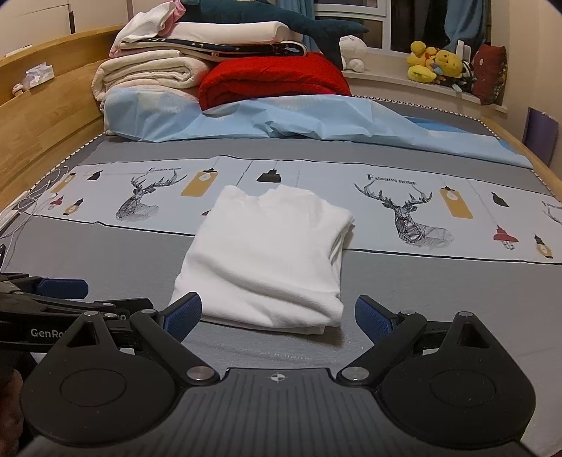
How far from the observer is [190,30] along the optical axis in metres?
0.818

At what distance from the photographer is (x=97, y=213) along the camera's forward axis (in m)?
0.557

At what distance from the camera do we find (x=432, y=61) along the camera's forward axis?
1.053m

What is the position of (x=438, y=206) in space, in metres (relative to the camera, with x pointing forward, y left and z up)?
(0.503, -0.355, 0.062)

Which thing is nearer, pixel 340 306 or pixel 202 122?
pixel 340 306

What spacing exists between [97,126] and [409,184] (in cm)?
140.0

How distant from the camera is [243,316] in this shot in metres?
0.321

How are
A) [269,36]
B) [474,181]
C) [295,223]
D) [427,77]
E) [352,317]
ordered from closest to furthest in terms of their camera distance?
[352,317] → [295,223] → [474,181] → [269,36] → [427,77]

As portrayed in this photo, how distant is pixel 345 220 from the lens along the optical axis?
0.404 meters

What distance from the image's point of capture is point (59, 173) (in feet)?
2.618

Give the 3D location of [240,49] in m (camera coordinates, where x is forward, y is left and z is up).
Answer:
(0.832, 0.144, 0.713)

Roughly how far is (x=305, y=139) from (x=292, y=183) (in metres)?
0.273

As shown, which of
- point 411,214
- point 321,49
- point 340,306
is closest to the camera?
point 340,306

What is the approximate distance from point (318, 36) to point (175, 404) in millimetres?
1151

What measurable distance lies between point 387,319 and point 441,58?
1617 millimetres

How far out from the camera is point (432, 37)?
1.395 m

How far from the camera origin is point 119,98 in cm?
82.6

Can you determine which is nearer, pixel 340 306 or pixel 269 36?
pixel 340 306

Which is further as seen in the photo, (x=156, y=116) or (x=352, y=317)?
(x=156, y=116)

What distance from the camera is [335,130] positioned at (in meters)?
0.776

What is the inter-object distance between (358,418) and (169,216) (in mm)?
546

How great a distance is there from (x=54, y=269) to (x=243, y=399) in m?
0.605

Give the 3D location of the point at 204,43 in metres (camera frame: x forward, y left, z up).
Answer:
(0.826, 0.292, 0.763)
